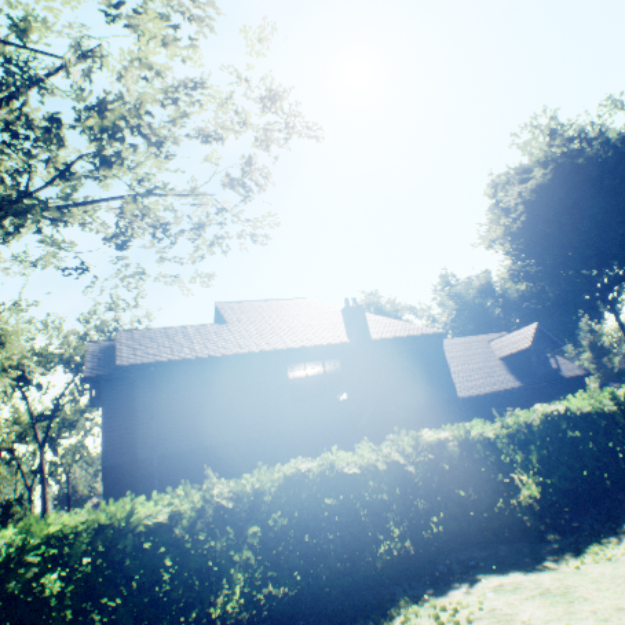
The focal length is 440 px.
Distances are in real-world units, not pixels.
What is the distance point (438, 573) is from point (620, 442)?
8.26 meters

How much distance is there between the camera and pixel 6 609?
7.10 meters

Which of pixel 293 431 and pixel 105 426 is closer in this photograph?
pixel 105 426

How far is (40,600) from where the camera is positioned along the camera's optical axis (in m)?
7.39

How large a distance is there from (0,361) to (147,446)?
21.7 ft

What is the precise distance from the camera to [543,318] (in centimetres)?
6271

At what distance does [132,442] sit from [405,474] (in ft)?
38.7

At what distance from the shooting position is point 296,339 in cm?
2143

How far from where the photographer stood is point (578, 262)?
4921cm

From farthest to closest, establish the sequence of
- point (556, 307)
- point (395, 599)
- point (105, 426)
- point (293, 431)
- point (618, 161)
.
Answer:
point (556, 307) → point (618, 161) → point (293, 431) → point (105, 426) → point (395, 599)

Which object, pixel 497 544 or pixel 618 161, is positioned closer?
pixel 497 544

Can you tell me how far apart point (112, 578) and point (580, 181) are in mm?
49914

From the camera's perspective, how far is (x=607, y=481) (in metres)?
12.2

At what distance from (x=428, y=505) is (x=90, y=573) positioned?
6576 millimetres

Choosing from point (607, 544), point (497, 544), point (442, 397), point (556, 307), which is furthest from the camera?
point (556, 307)

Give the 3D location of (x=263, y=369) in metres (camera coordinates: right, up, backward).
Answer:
(-2.11, -2.41, -19.97)

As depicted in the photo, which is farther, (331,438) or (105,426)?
(331,438)

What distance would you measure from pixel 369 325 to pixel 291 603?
16190 mm

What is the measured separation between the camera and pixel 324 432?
19983mm

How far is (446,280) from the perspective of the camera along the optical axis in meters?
76.3

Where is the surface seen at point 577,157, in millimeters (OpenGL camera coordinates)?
(26672, 15588, -41587)

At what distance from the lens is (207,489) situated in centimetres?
885

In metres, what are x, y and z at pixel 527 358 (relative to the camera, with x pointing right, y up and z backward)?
(13.04, -2.68, -26.52)
